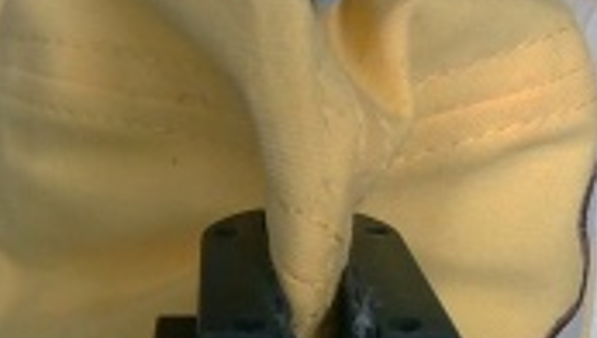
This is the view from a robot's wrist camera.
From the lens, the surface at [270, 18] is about 9.5 centimetres away.
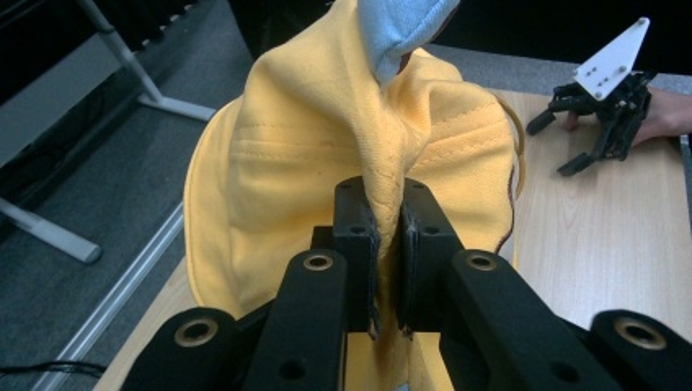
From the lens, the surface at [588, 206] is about 45.5 centimetres away.
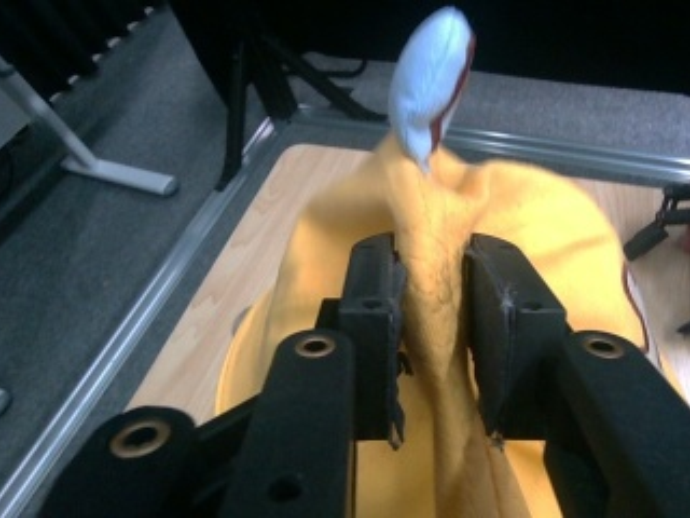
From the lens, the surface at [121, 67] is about 203.9 centimetres away.
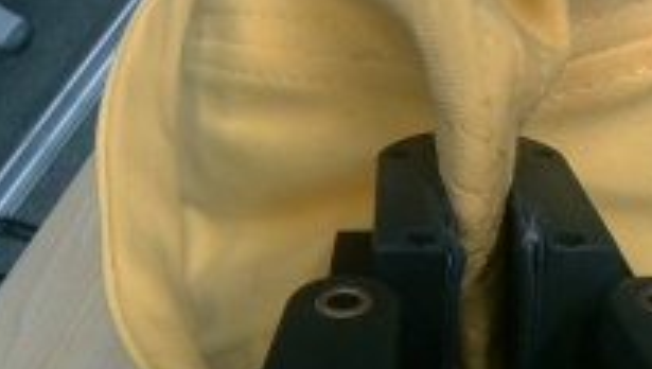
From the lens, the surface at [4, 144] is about 131.6 centimetres away.
